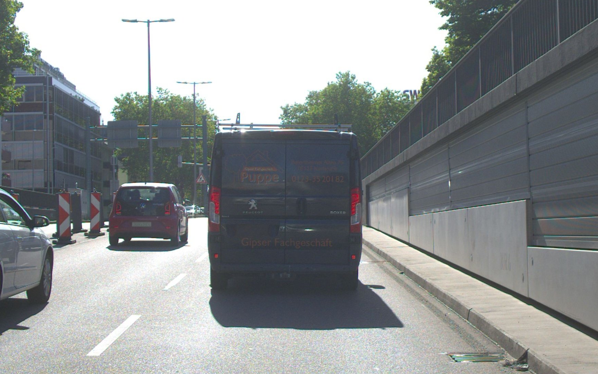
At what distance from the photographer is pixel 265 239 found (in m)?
14.9

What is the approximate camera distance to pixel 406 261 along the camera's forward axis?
67.0ft

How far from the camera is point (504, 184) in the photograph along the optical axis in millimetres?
14493

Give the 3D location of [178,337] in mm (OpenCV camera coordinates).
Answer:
(-1149, 1428, 11213)

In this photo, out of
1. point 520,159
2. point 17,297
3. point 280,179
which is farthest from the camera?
point 280,179

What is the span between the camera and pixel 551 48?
12.6m

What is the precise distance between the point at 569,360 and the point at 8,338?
5191 mm

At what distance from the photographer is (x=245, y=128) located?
632 inches

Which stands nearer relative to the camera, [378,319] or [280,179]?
[378,319]

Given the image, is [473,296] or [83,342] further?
[473,296]

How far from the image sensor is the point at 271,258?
14818 mm

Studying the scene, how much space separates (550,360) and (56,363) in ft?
13.0

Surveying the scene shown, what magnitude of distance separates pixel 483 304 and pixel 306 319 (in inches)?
77.9

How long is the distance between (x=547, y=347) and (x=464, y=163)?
334 inches

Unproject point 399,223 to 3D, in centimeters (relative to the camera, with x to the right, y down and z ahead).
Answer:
(249, 91, 2901)

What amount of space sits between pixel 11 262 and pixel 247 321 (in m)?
2.60

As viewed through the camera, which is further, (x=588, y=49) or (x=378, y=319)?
(x=378, y=319)

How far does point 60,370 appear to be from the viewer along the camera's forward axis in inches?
364

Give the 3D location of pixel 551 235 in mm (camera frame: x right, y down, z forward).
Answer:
(2572, 496, 11922)

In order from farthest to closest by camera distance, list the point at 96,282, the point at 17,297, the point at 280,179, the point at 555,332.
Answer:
the point at 96,282 → the point at 280,179 → the point at 17,297 → the point at 555,332

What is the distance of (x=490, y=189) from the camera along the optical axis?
1560cm

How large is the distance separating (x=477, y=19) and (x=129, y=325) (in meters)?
36.8

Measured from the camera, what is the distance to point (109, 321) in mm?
12409
